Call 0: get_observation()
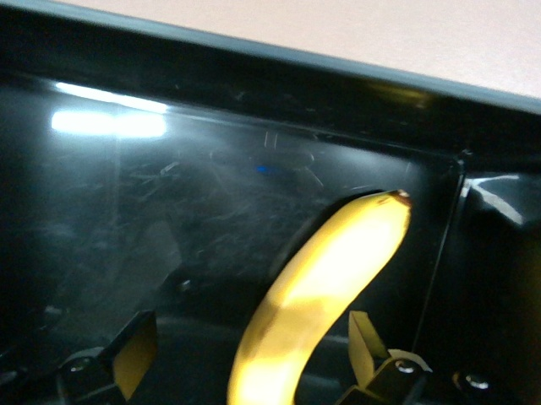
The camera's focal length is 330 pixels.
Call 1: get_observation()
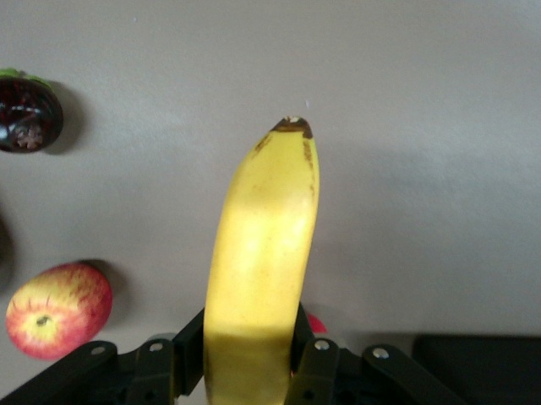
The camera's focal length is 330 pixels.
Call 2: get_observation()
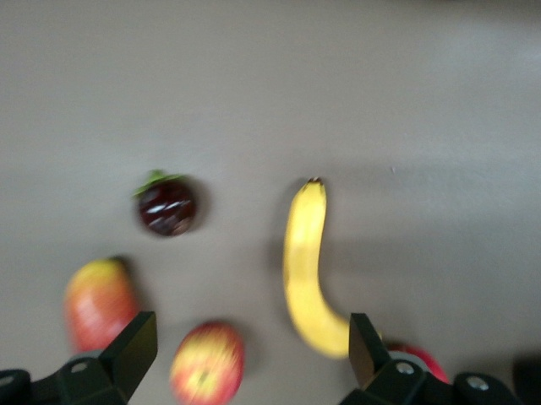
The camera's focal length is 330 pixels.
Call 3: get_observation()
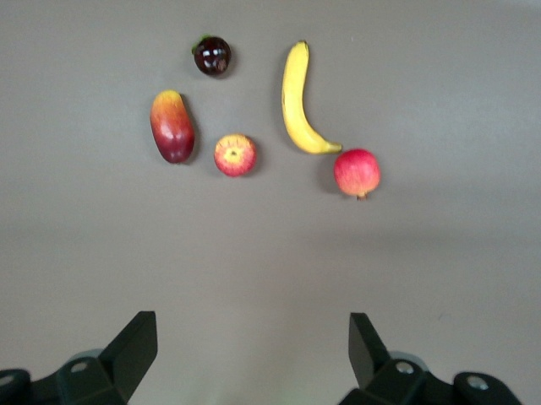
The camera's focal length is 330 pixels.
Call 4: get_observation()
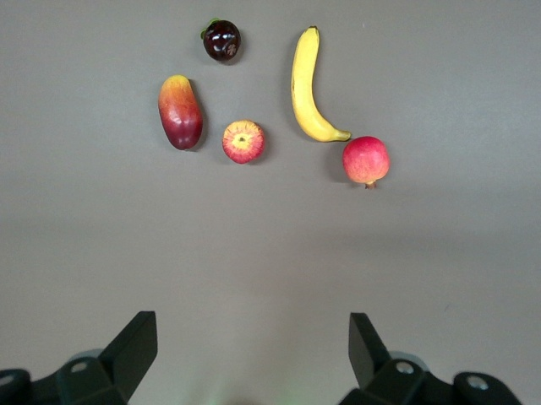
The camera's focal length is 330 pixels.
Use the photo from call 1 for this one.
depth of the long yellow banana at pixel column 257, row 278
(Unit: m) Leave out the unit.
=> 0.120
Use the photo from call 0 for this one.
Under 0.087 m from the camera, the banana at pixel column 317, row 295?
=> No
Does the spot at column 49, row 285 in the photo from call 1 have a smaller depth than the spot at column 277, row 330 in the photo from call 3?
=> Yes
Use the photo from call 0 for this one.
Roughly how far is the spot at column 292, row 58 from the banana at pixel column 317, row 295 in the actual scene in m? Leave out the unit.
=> 0.114
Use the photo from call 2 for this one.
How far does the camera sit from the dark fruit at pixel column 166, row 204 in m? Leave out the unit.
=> 0.305
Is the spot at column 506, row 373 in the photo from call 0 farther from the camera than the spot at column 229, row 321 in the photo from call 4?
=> No
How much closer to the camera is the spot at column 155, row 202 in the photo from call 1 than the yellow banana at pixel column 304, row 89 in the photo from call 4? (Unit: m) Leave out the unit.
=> 0.230
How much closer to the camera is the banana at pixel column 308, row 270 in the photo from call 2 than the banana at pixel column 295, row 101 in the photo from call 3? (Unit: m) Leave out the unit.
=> 0.217
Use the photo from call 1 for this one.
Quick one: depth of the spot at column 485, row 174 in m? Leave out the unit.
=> 0.299
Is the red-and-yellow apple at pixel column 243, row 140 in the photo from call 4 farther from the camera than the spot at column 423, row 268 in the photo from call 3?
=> No
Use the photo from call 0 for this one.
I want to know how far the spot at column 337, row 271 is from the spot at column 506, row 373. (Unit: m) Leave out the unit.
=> 0.095
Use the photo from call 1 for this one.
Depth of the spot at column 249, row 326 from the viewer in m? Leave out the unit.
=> 0.121
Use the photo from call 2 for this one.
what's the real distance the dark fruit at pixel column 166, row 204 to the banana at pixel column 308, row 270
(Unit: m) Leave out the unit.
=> 0.148
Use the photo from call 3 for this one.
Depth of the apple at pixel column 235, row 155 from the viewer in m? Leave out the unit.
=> 0.529
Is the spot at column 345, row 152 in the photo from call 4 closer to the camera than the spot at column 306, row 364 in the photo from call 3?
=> Yes
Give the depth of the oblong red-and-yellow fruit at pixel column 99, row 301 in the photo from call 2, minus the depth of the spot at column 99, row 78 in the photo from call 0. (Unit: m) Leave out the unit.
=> 0.150
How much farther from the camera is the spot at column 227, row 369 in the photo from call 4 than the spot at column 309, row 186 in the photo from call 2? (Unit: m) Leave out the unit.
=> 0.352
